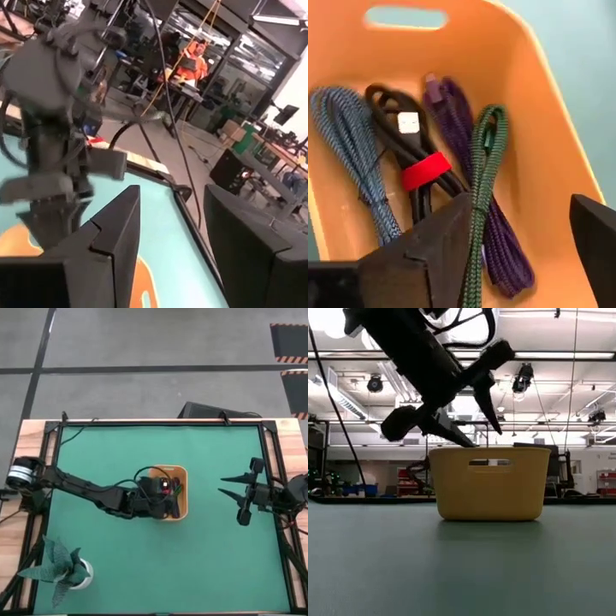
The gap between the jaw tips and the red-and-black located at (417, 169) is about 92 mm.
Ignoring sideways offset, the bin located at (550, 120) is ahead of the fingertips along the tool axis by 82 mm.
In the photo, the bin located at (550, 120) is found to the right of the gripper.
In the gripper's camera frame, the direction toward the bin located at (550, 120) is up.
